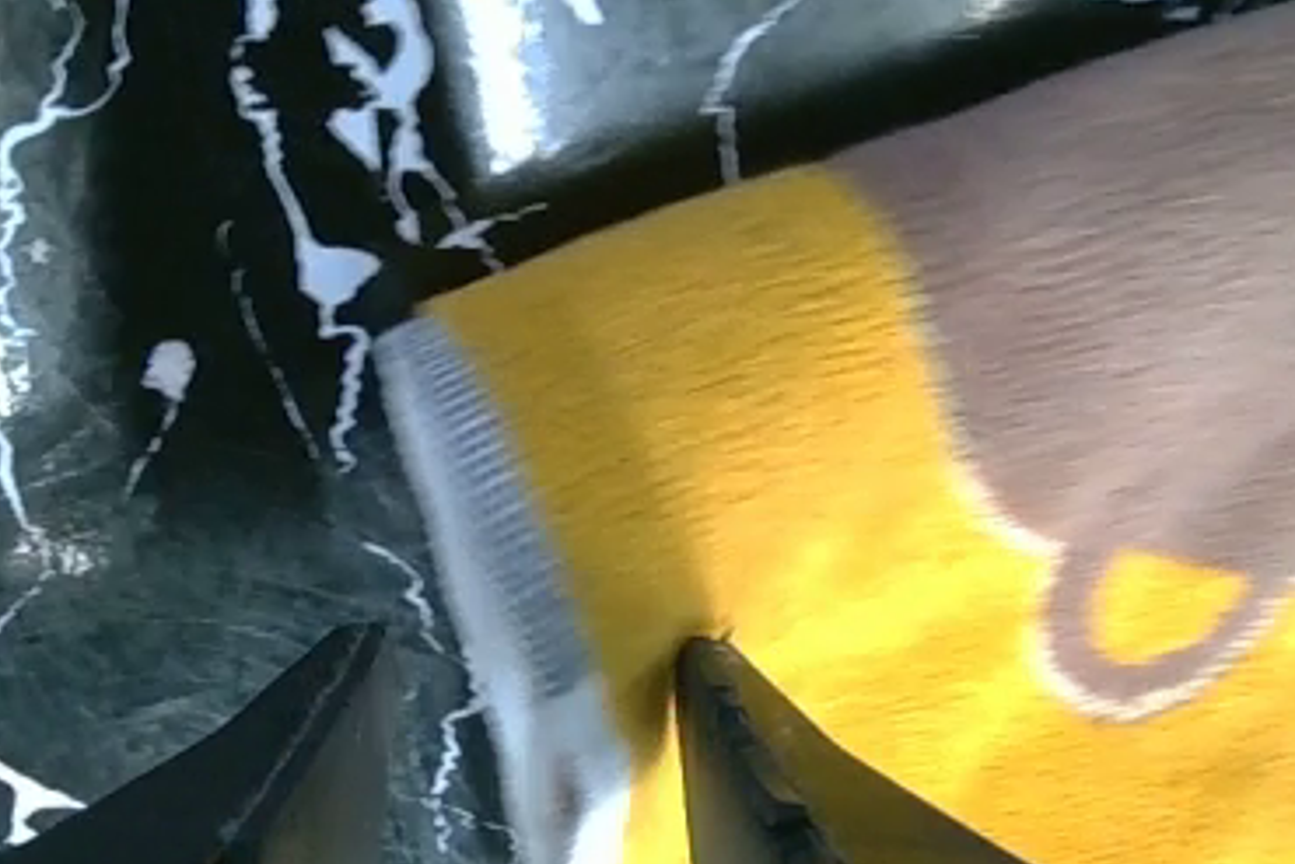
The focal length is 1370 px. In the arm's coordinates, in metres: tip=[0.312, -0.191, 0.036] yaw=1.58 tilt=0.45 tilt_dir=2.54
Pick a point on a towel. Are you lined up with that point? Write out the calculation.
Towel: pixel (1156, 442)
Spot straight below the gripper: (533, 676)
Error right in the image ≈ 0.071 m
Error up in the image ≈ 0.022 m
Image right, in the arm's axes = (cos(yaw), sin(yaw)) = (cos(1.58), sin(1.58)) = (-0.009, 1.000)
Image up, in the arm's axes = (-sin(yaw), cos(yaw)) = (-1.000, -0.009)
Move = error right × image right + error up × image up = 0.071 × (-0.009, 1.000) + 0.022 × (-1.000, -0.009) = (-0.023, 0.071) m
New position = tip + move = (0.312, -0.191) + (-0.023, 0.071) = (0.289, -0.120) m
Length of the move = √((-0.023)² + 0.071²) = 0.075 m
Lined up (within 0.02 m)? 0.075 ≥ 0.02, so no
